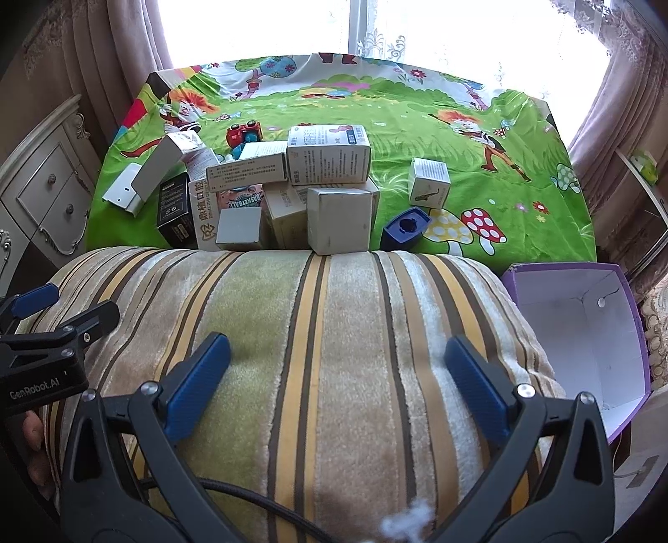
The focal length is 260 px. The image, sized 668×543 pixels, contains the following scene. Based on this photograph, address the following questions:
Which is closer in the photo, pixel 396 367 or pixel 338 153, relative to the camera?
pixel 396 367

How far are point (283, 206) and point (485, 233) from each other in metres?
0.23

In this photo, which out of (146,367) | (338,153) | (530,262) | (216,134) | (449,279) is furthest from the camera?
(216,134)

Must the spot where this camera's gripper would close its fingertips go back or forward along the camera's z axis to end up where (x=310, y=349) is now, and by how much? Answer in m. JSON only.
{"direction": "back", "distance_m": 0.026}

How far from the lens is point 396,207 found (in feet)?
0.91

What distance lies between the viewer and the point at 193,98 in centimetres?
42.1

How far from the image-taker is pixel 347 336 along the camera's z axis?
0.356ft

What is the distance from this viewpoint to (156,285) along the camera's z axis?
136mm

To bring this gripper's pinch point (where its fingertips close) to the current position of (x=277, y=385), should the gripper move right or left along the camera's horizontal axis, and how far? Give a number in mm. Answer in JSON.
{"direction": "left", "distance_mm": 25}

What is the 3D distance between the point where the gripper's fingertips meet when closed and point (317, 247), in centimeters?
7.1

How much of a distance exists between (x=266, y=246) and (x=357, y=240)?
7.8cm

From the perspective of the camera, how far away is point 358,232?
0.18 metres

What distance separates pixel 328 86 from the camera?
53.6 centimetres

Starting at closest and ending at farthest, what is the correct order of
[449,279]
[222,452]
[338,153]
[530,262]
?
[222,452], [449,279], [338,153], [530,262]

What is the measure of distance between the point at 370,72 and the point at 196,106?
17.64 inches

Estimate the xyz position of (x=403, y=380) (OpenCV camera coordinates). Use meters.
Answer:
(0.026, 0.048, 0.093)

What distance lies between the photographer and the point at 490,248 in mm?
250

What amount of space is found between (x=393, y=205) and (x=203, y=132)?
1.237ft

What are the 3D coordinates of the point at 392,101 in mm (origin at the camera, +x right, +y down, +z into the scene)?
(121, -350, 482)

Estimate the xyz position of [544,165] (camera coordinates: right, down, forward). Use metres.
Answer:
(0.391, -0.179, 0.345)

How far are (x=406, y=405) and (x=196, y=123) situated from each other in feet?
1.84

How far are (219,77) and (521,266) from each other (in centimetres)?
75.6

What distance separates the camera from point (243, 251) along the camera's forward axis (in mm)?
205

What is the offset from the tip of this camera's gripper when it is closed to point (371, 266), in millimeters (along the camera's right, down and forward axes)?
(19, -33, 26)

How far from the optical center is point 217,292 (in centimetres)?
13.1

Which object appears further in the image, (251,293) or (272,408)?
(251,293)

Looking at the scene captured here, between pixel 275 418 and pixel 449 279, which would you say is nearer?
pixel 275 418
